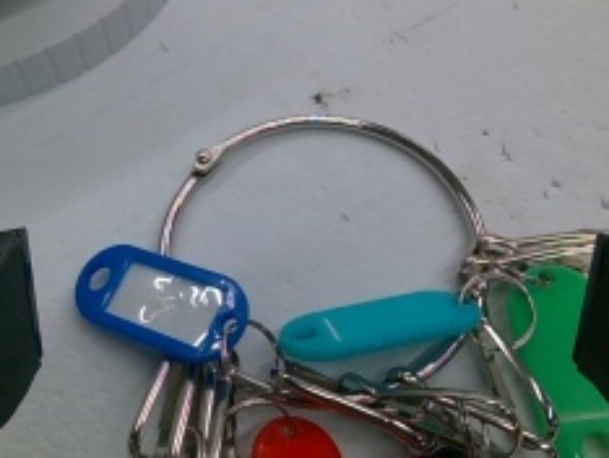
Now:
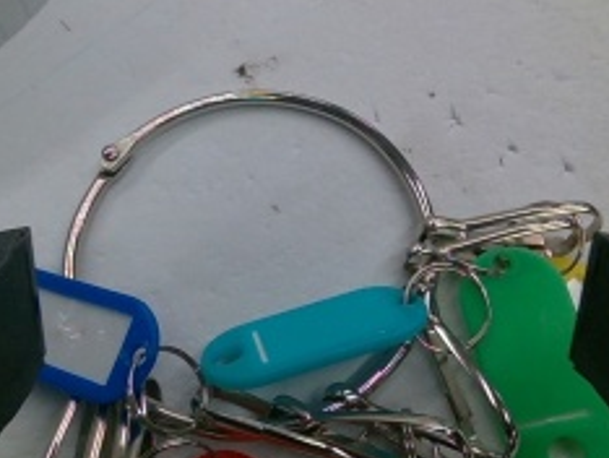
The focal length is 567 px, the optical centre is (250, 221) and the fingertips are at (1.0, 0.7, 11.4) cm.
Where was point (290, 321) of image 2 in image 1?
[356, 312]
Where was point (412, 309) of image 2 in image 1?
[466, 308]
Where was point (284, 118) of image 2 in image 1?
[355, 141]
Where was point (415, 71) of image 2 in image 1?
[471, 112]
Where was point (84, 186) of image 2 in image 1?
[178, 183]
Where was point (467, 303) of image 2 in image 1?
[514, 310]
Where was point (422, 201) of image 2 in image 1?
[477, 221]
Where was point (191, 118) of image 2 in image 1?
[273, 134]
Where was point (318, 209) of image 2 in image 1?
[383, 221]
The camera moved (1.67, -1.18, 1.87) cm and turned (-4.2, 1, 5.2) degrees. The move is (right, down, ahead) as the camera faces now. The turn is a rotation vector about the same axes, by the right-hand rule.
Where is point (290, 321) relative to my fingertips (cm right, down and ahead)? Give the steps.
Same point in image 1: (356, 312)
Lens distortion: small
Without the rotation = (356, 312) rotated by (4.2, -1, -5.2) degrees = (351, 260)
Shift in x = 351 - 290 = 61 px
Pixels from centre = 351 - 250 = 101 px
Depth = (focal length · move right - pixels from centre · move ahead) / shift = (567 · 1.67 - 101 · 1.87) / 61 = (946.89 - 188.87) / 61 = 758.02 / 61 = 12.4 cm
Right of the camera = (x - centre x) · depth / focal length = (290 - 250) · 12.4 / 567 = 0.9 cm
Down from the camera = (y - centre y) · depth / focal length = (321 - 221) · 12.4 / 567 = 2.2 cm
From the fingertips = (right, down, depth) - fingertips = (0.9, 2.2, 12.4) - (1.0, 0.7, 11.4) = (-0.1, 1.5, 1.0) cm
If I closed now, would that point be between the fingertips? maybe
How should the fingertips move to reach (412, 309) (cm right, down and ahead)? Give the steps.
Same point in image 1: (466, 308)
Lens distortion: small
Without the rotation = (466, 308) rotated by (4.2, -1, -5.2) degrees = (458, 246)
Shift in y = 246 - 309 = -63 px
Pixels from centre = 246 - 221 = 25 px
Depth = (focal length · move down - pixels from centre · move ahead) / shift = (567 · (-1.18) - 25 · 1.87) / (-63) = (-669.06 - 46.75) / (-63) = -715.81 / (-63) = 11.4 cm
Right of the camera = (x - centre x) · depth / focal length = (412 - 250) · 11.4 / 567 = 3.3 cm
Down from the camera = (y - centre y) · depth / focal length = (309 - 221) · 11.4 / 567 = 1.8 cm
From the fingertips = (right, down, depth) - fingertips = (3.3, 1.8, 11.4) - (1.0, 0.7, 11.4) = (2.3, 1.1, 0.0) cm
If I closed now, would that point be between the fingertips? maybe
